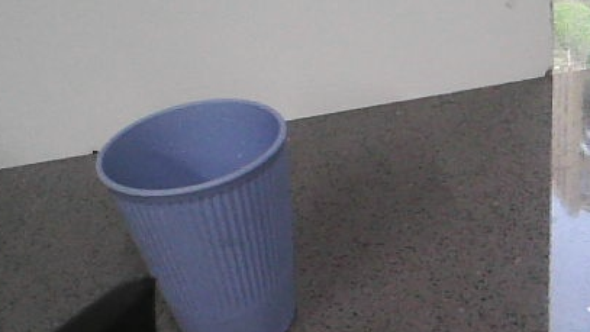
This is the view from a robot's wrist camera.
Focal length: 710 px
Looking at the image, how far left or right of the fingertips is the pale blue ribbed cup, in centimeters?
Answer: Around 9.9 cm to the left.
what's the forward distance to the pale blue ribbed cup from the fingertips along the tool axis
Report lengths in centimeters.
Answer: Approximately 22.5 cm.
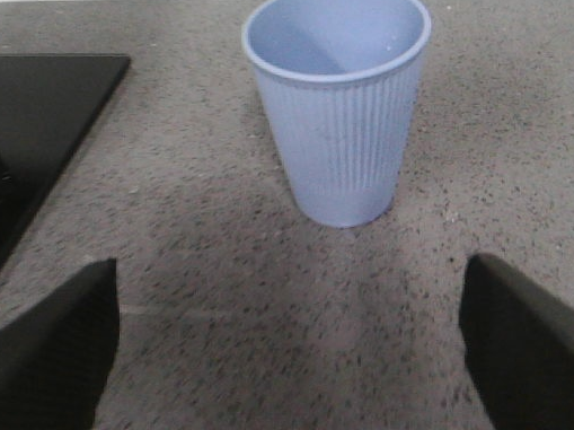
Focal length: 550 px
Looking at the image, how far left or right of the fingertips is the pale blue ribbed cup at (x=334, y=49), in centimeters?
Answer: Around 2.2 cm to the right.
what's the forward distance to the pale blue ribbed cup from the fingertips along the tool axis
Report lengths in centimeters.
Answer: Approximately 18.3 cm.
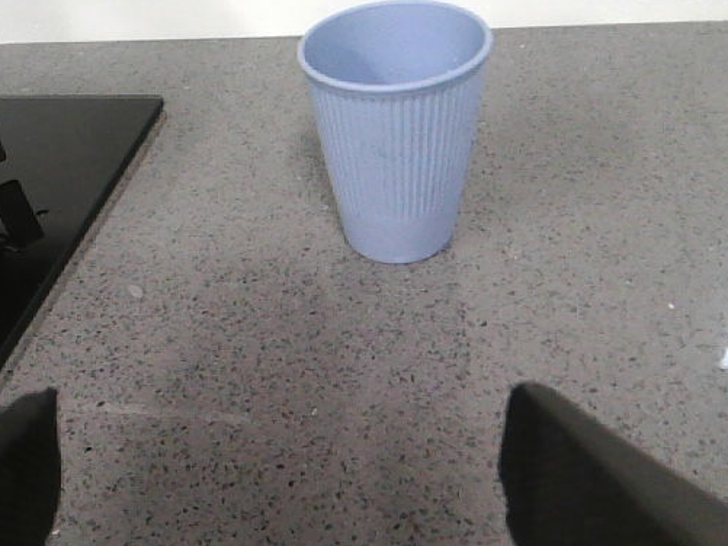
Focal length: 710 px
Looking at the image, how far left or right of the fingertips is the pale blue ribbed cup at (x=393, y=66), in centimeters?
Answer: Around 5.4 cm to the right.
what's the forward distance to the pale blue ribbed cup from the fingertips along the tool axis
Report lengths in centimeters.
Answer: Approximately 25.3 cm.
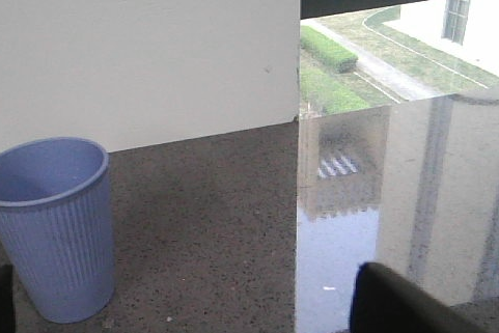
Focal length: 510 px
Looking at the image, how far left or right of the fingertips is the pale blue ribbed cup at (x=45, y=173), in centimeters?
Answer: Around 9.6 cm to the left.
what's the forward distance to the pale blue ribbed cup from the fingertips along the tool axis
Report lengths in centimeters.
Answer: Approximately 22.9 cm.
